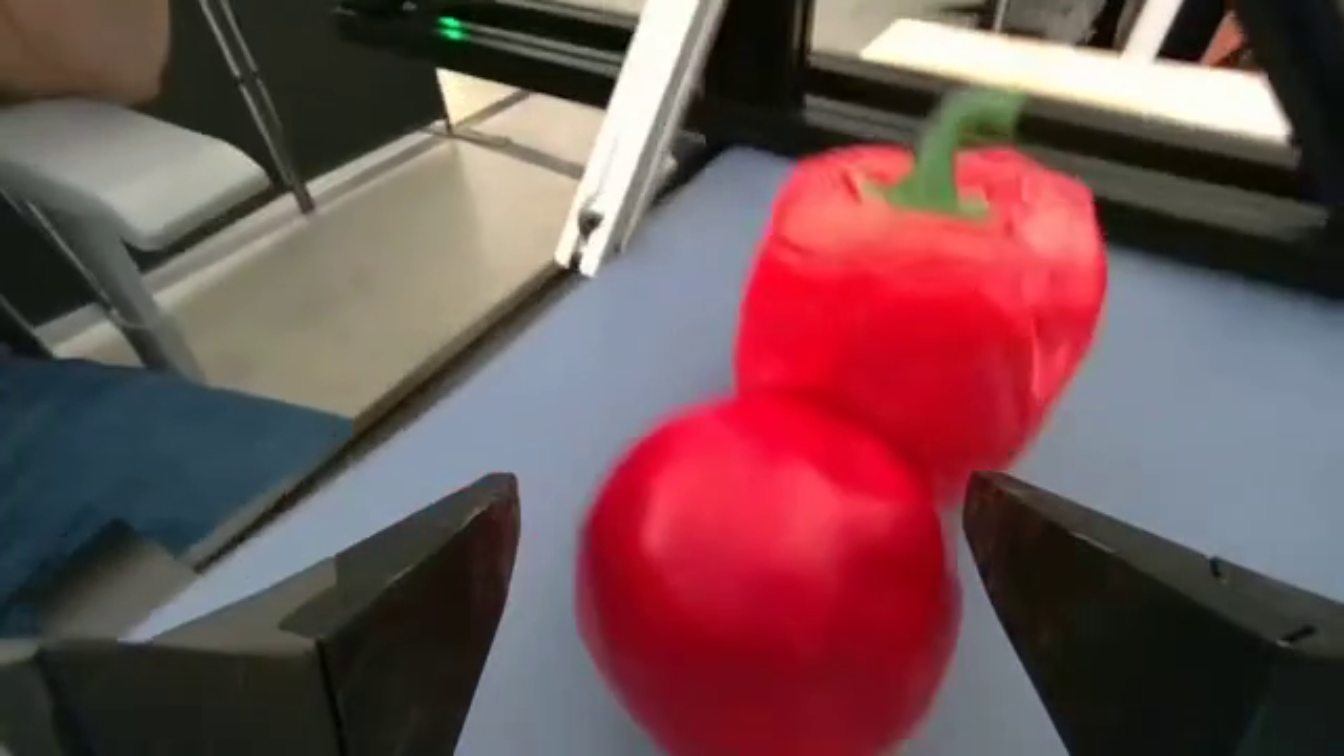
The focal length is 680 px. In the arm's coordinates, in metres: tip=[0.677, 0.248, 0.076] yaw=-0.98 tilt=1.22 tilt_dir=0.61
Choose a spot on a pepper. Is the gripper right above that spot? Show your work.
Pepper: at (937, 295)
Going straight down, the gripper lands at: (740, 499)
Offset right in the picture ≈ 0.034 m
Offset up in the picture ≈ 0.024 m
Picture right, in the arm's axes = (cos(yaw), sin(yaw)) = (cos(-0.98), sin(-0.98)) = (0.557, -0.830)
Picture up, in the arm's axes = (-sin(yaw), cos(yaw)) = (0.830, 0.557)
Move = offset right × picture right + offset up × picture up = 0.034 × (0.557, -0.830) + 0.024 × (0.830, 0.557) = (0.039, -0.015) m
Target = tip + move = (0.677, 0.248) + (0.039, -0.015) = (0.716, 0.233) m
Distance to move = √(0.039² + (-0.015)²) = 0.042 m
Lined up (within 0.02 m)? 0.042 ≥ 0.02, so no
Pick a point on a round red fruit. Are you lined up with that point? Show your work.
Round red fruit: at (767, 568)
Going straight down, the gripper lands at: (740, 499)
Offset right in the picture ≈ 0.002 m
Offset up in the picture ≈ -0.016 m
Picture right, in the arm's axes = (cos(yaw), sin(yaw)) = (cos(-0.98), sin(-0.98)) = (0.557, -0.830)
Picture up, in the arm's axes = (-sin(yaw), cos(yaw)) = (0.830, 0.557)
Move = offset right × picture right + offset up × picture up = 0.002 × (0.557, -0.830) + (-0.016) × (0.830, 0.557) = (-0.012, -0.011) m
Target = tip + move = (0.677, 0.248) + (-0.012, -0.011) = (0.665, 0.237) m
Distance to move = √((-0.012)² + (-0.011)²) = 0.016 m
Lined up (within 0.02 m)? 0.016 < 0.02, so yes
